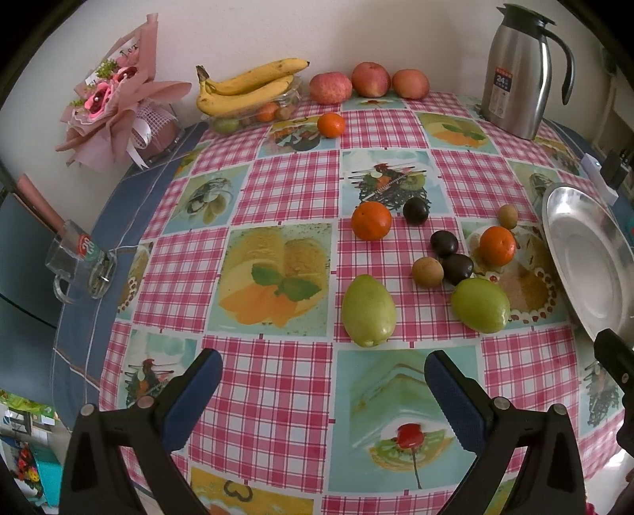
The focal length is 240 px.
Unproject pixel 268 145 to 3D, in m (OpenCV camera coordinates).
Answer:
(-0.081, -0.205, 0.326)

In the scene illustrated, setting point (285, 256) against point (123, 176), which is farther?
point (123, 176)

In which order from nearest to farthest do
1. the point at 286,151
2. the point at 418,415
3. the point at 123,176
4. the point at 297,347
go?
the point at 418,415, the point at 297,347, the point at 286,151, the point at 123,176

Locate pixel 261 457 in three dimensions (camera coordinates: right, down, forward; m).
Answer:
(-0.047, 0.140, 0.150)

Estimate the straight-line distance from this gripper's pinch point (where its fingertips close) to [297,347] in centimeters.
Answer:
6.6

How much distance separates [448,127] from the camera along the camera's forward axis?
0.953 feet

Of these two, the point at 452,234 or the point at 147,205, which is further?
the point at 147,205

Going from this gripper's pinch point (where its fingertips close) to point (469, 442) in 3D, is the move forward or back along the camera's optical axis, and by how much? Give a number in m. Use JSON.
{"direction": "back", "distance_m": 0.071}

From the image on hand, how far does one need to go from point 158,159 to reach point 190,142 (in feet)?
0.302

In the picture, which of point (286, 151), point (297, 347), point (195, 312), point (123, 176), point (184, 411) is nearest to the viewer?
point (184, 411)

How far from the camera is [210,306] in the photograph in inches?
8.73

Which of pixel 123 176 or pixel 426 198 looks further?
pixel 123 176

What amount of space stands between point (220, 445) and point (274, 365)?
8.9 centimetres

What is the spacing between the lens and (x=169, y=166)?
38.3cm

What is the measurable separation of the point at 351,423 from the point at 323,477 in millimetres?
50

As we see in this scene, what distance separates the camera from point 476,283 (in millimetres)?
155

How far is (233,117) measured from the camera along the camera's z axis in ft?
1.132

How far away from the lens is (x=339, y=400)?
0.166 m

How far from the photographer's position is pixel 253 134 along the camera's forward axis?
1.179 ft

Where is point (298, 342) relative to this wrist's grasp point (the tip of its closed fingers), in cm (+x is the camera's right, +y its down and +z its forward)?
(-1.9, 1.6, 6.2)

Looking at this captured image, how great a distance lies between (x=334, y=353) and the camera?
18.3 centimetres

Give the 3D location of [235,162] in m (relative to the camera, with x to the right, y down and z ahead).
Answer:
(-0.132, -0.178, 0.325)

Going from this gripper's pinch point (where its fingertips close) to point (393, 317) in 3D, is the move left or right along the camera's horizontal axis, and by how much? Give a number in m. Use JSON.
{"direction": "right", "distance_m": 0.050}

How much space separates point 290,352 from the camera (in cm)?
18.9

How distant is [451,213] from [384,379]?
0.178 m

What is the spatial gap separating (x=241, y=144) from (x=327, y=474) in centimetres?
44.3

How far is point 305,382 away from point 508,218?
0.249 metres
